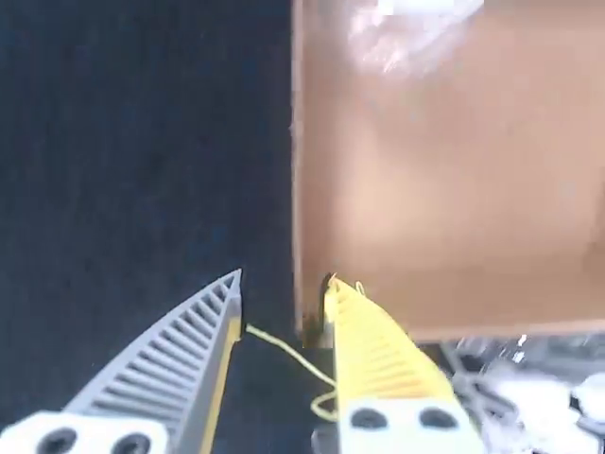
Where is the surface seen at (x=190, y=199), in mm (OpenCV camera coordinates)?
(-48, -10, 201)

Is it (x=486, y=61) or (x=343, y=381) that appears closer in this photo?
(x=343, y=381)

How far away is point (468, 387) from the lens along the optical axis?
0.23 m

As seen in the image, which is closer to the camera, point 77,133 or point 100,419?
point 100,419

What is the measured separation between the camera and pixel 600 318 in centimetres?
17.9

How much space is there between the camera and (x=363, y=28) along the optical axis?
18.3cm

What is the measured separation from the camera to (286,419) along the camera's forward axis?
236mm

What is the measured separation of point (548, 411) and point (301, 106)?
20.6 centimetres

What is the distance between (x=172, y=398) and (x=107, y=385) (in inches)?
0.51

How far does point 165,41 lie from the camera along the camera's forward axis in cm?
18.2

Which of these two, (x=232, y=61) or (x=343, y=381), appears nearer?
(x=343, y=381)

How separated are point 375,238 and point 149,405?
0.487ft

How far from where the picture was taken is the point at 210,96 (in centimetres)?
18.9

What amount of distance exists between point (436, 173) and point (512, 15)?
73 millimetres

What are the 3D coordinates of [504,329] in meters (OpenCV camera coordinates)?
(0.090, 0.046, 0.183)

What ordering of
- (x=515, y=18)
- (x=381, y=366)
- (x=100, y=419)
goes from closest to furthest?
(x=100, y=419)
(x=381, y=366)
(x=515, y=18)

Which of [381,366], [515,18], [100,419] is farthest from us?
[515,18]

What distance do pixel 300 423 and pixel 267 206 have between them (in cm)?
12.3

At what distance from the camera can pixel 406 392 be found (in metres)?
0.08

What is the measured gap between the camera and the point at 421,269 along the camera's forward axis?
0.704 feet

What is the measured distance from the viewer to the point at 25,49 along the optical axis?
18.2 cm

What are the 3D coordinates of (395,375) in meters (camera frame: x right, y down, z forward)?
(0.021, 0.032, 0.089)

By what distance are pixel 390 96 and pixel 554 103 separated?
0.07m
